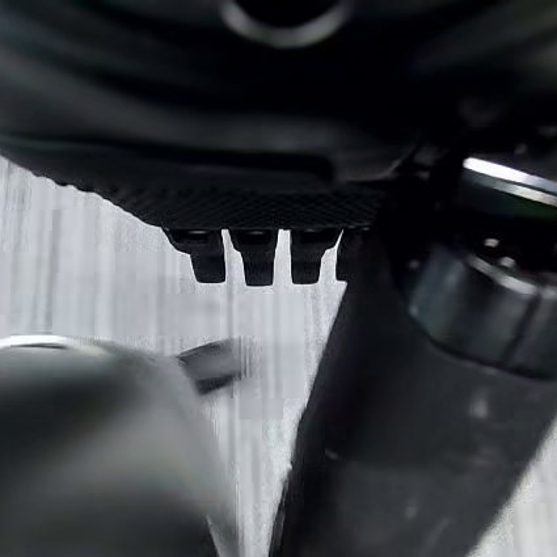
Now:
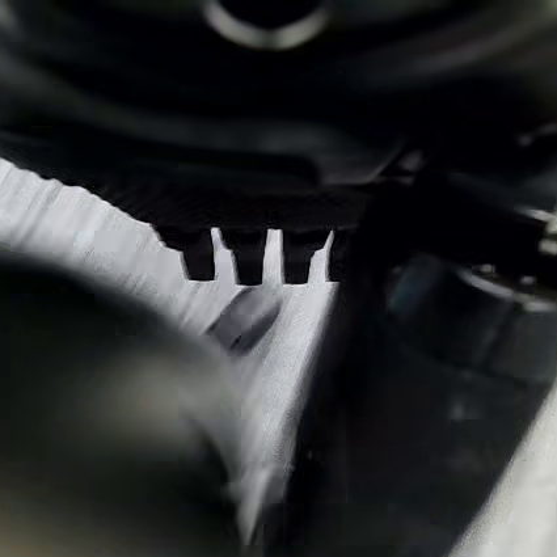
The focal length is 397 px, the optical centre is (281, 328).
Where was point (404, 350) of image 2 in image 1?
on the gripper
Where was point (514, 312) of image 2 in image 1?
on the gripper
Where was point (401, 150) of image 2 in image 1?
on the gripper
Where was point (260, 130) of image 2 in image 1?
on the gripper
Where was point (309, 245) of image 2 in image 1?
on the gripper
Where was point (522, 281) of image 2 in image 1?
on the gripper
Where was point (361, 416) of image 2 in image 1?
on the gripper
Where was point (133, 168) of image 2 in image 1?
on the gripper
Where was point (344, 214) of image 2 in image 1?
on the gripper
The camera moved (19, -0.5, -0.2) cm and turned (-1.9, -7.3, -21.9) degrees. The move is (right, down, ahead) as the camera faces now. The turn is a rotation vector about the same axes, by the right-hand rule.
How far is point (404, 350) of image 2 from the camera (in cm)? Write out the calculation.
Same point in image 1: it moves with the camera, so can't triangulate
Depth by eye ≈ 5.0 cm
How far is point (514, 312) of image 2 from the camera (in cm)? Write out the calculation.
Same point in image 1: it moves with the camera, so can't triangulate
Depth by eye ≈ 4.4 cm
